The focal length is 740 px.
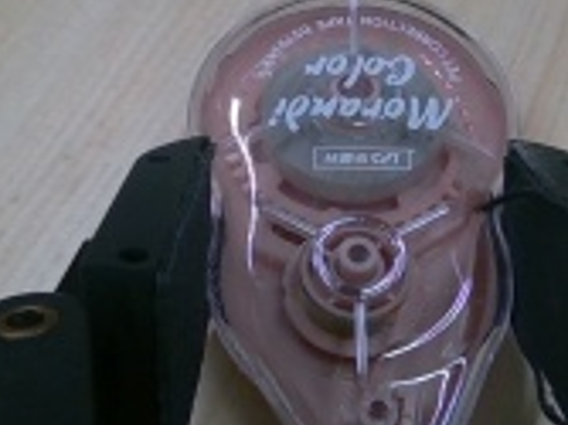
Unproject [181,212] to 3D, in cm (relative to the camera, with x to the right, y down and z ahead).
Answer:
(-1.1, 0.0, 8.1)

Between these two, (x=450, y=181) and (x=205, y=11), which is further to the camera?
(x=205, y=11)

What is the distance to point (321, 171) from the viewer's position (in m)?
0.093

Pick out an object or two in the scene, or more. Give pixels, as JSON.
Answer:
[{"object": "pink see-through correction tape dispenser", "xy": [355, 266]}]

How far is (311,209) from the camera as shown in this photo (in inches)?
3.62

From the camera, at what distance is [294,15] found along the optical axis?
0.111m

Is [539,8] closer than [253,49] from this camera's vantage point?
No

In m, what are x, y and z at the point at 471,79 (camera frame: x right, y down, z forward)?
(0.027, -0.019, 0.104)

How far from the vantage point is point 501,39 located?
0.144 m

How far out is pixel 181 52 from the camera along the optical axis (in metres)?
0.144

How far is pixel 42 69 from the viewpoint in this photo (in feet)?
0.473

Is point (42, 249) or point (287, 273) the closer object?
point (287, 273)

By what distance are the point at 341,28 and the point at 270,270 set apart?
1.53 inches

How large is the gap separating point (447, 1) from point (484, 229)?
0.237 ft

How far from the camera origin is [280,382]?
0.283 ft

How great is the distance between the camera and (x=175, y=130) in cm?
13.6

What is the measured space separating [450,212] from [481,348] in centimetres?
1.7
